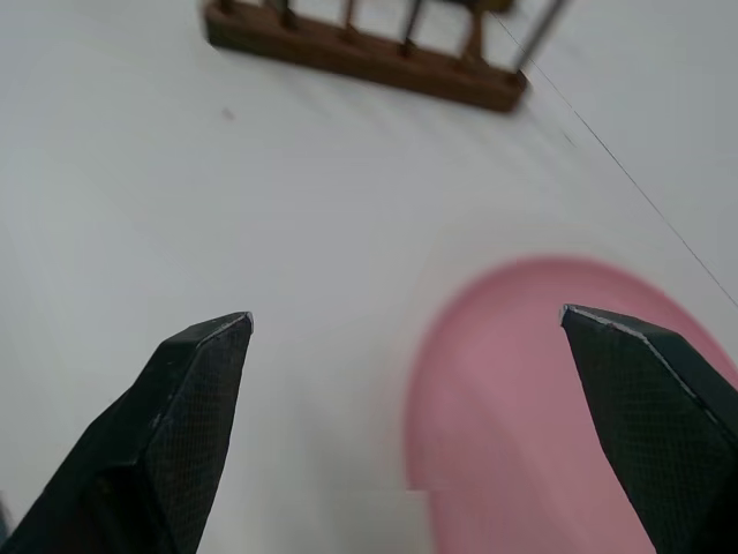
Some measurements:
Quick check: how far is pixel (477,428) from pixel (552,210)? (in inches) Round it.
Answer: 6 in
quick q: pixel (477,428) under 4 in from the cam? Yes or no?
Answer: no
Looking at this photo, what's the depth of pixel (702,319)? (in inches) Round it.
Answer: 11 in
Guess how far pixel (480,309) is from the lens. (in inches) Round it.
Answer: 9 in
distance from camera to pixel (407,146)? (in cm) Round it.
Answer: 28 cm
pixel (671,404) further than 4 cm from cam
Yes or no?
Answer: yes
